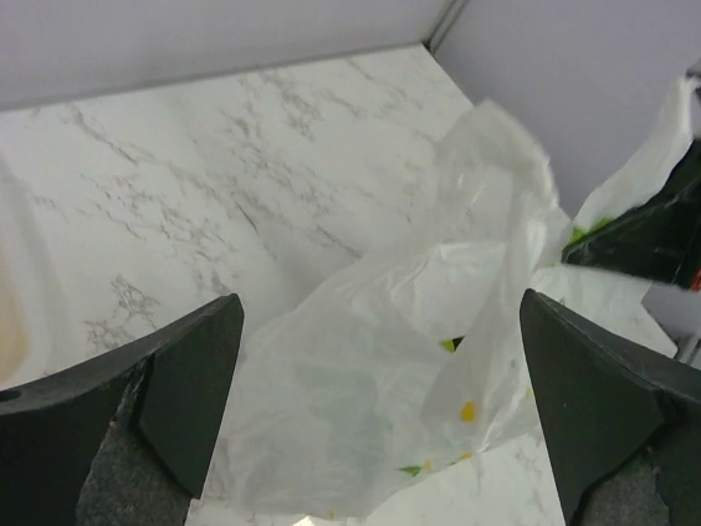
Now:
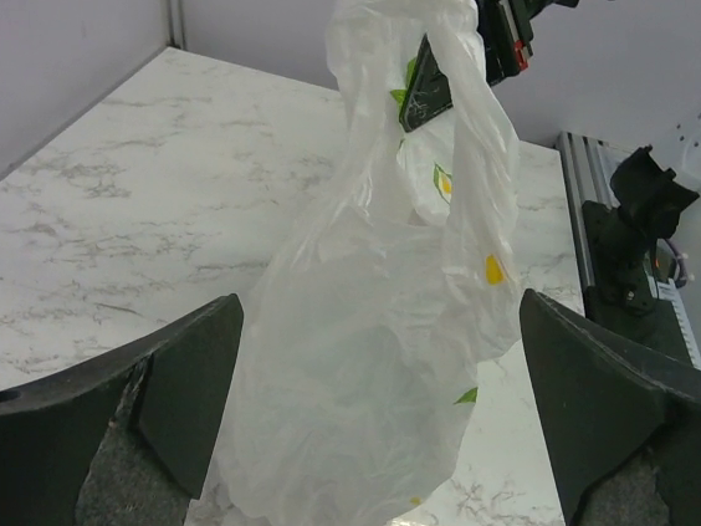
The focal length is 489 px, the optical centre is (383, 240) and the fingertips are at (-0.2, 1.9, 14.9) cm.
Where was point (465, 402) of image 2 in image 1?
[405, 472]
